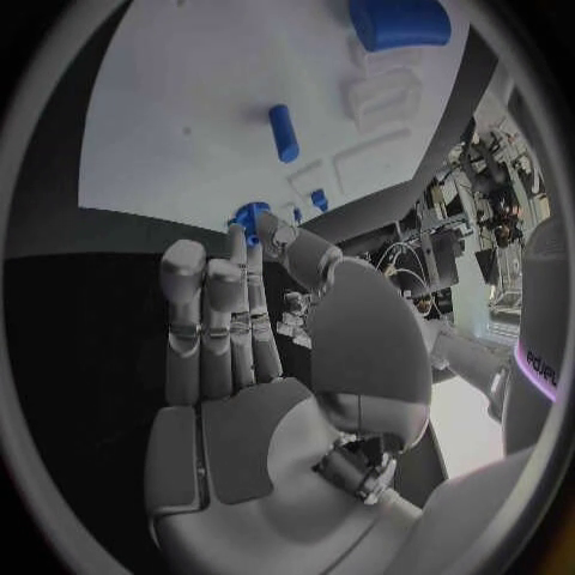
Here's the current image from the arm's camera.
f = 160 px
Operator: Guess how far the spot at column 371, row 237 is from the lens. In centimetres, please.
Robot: 125.0 centimetres
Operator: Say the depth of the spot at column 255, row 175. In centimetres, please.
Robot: 18.5 centimetres
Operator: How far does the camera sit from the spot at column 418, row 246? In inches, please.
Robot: 40.1 inches
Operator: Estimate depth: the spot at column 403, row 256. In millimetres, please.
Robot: 1097 millimetres
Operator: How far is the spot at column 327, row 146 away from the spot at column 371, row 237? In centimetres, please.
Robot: 131.6 centimetres
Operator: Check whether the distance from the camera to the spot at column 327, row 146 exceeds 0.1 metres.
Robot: yep
